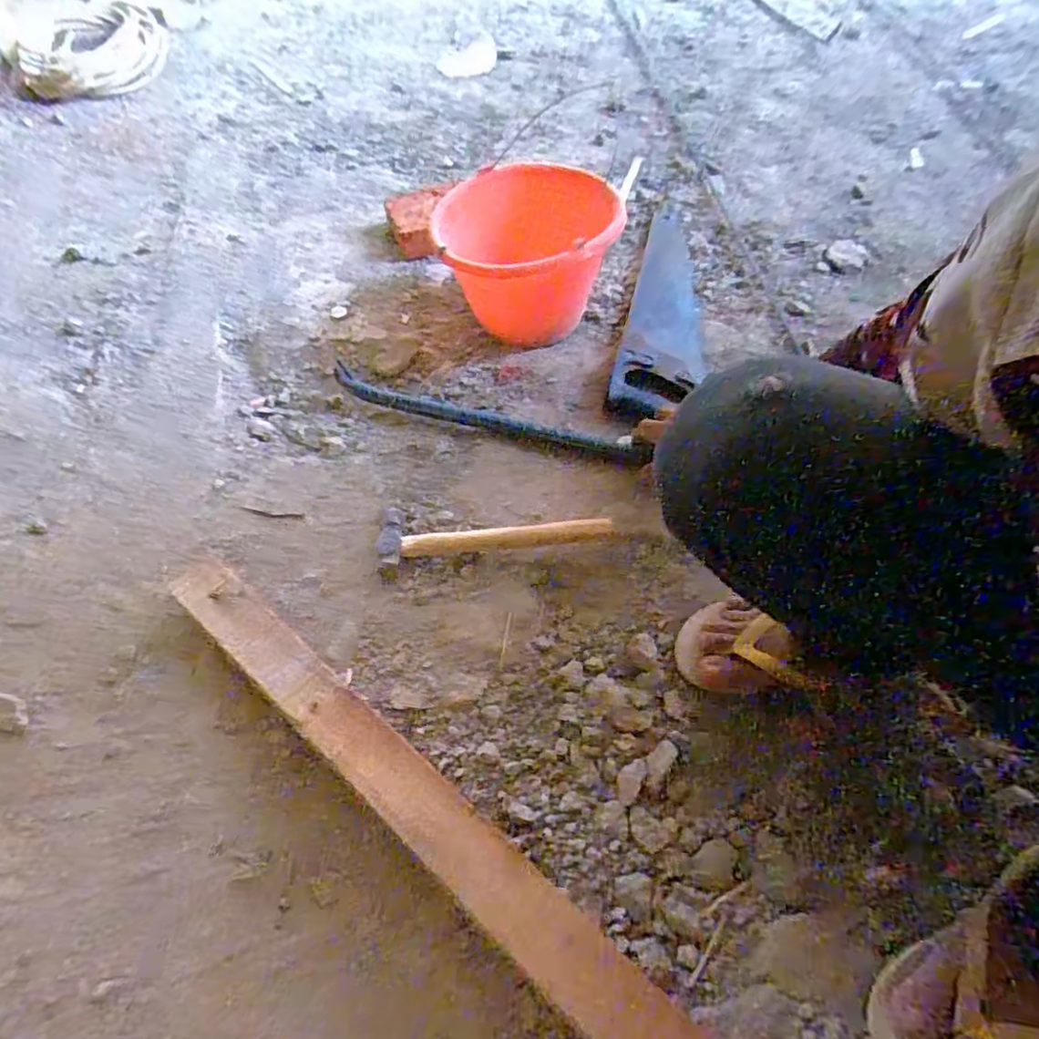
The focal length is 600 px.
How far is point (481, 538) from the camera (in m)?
0.67
